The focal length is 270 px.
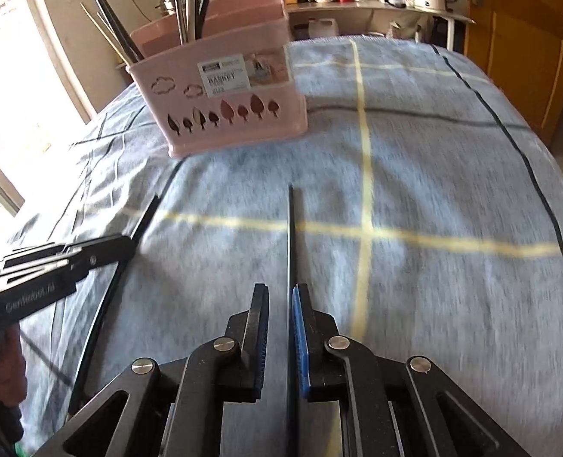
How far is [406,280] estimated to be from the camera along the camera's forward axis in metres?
0.13

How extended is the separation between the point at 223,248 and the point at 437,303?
0.439ft

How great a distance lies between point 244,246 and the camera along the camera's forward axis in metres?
0.17

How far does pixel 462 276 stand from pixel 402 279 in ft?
0.13

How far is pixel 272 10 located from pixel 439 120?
18.8 centimetres

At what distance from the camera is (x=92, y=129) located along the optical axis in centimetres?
38.6

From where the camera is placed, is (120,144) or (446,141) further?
(120,144)

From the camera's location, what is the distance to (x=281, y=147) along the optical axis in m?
0.22

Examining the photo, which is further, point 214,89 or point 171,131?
point 171,131

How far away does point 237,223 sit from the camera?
0.591ft

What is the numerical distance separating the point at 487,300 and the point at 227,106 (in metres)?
0.24

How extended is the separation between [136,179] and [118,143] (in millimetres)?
131

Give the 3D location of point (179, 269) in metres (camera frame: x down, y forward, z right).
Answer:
(0.028, 0.165, -0.068)

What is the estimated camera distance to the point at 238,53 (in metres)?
0.17

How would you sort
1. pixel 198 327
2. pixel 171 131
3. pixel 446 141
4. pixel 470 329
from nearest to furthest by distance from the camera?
pixel 470 329 → pixel 198 327 → pixel 446 141 → pixel 171 131

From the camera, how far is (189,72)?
0.18 metres

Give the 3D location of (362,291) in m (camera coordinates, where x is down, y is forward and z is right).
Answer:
(0.034, 0.134, 0.043)

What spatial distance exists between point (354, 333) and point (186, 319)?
95 mm

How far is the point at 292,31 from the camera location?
3.858 feet

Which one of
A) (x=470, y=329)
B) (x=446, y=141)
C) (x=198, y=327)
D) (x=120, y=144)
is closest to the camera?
(x=470, y=329)

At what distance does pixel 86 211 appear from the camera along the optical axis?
229mm

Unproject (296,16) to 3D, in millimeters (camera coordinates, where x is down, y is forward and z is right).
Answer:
(-1159, 1103, 87)

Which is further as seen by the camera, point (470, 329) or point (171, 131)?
point (171, 131)
